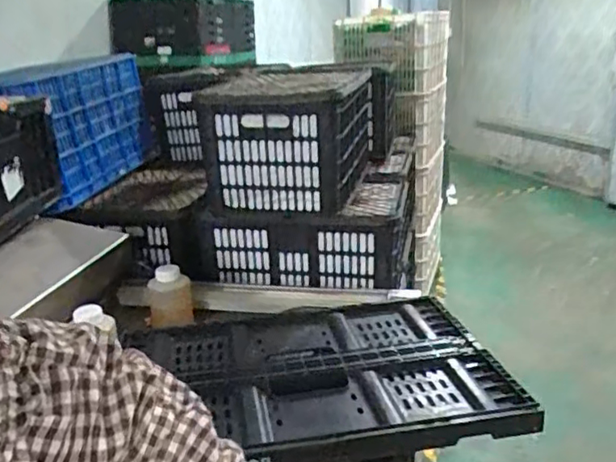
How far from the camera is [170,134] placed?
226.8cm

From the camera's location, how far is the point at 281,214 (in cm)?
144.7

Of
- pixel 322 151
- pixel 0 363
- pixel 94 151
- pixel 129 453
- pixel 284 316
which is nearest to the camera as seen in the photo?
pixel 0 363

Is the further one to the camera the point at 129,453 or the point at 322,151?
the point at 322,151

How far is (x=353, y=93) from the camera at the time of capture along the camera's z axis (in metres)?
1.561

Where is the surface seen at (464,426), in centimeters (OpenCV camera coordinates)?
(20.8, 25.9, 79.3)

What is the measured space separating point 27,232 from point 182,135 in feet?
3.273

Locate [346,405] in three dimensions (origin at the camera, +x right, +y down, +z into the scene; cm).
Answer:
(5.7, 25.5, 87.3)

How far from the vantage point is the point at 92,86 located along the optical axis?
6.121 feet

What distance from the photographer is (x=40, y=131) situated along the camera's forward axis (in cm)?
136.8

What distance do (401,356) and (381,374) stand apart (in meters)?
0.063

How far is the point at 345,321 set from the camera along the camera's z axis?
1121mm

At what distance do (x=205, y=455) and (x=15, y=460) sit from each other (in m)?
0.102

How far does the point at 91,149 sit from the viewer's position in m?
1.758

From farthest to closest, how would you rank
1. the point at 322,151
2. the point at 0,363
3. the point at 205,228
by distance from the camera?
the point at 205,228
the point at 322,151
the point at 0,363

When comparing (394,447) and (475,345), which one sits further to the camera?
(475,345)

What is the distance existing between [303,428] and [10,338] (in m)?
0.589

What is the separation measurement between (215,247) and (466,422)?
87.6 centimetres

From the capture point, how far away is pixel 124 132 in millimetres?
1957

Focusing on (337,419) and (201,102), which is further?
(201,102)

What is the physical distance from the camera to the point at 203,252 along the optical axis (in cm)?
153.8

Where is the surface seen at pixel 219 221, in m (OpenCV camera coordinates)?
(-0.225, -0.024, 1.509)

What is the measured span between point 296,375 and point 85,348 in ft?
2.190
